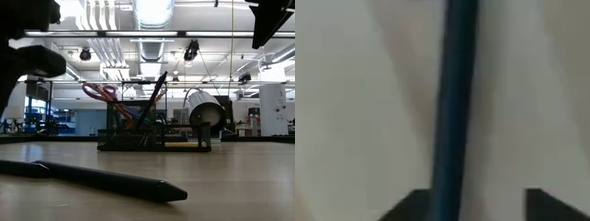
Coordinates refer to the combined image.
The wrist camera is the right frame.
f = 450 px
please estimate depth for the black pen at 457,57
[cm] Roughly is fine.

~13 cm.

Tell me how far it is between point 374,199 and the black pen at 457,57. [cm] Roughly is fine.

~6 cm.

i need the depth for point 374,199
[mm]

~152 mm.

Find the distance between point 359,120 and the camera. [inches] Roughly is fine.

~6 in.

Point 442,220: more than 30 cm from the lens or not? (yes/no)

No.

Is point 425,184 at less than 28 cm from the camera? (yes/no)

Yes.

